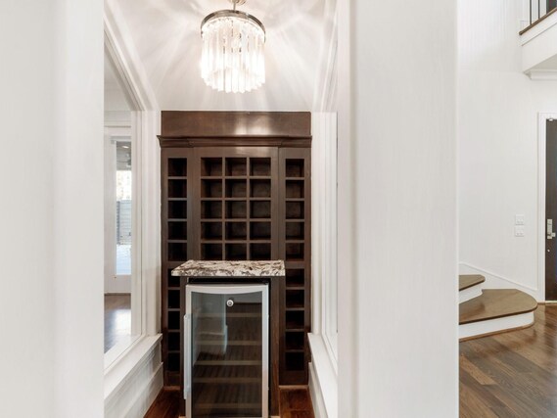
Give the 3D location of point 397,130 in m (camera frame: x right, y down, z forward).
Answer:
(0.26, -0.17, 0.66)

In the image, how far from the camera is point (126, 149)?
3.94 meters

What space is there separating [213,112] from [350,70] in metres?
1.94

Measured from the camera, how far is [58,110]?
56cm

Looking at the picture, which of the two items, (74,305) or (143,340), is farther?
(143,340)

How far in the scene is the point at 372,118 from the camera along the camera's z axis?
657mm

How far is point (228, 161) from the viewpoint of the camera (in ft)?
8.55

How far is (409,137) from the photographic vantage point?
660 mm

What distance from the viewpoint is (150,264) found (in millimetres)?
2362

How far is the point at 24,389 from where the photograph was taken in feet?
1.58

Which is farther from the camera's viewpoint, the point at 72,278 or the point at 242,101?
the point at 242,101

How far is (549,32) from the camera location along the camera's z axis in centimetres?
324

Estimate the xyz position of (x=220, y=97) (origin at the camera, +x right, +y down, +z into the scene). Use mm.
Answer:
(-446, -862, 2347)

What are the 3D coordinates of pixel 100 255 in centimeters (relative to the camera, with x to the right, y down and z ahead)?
(-40, 11, 69)

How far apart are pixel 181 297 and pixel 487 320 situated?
8.37ft

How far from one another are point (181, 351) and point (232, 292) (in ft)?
1.98

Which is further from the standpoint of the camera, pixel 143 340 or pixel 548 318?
pixel 548 318

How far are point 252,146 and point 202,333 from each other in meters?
1.43

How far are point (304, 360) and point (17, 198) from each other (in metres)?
2.36

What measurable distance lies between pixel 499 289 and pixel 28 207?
4.47 m

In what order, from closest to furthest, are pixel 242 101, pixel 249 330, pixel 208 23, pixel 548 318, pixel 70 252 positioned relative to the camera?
pixel 70 252 < pixel 208 23 < pixel 249 330 < pixel 242 101 < pixel 548 318

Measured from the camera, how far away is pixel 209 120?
2.43m

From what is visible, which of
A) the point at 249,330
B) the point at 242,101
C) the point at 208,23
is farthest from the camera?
the point at 242,101
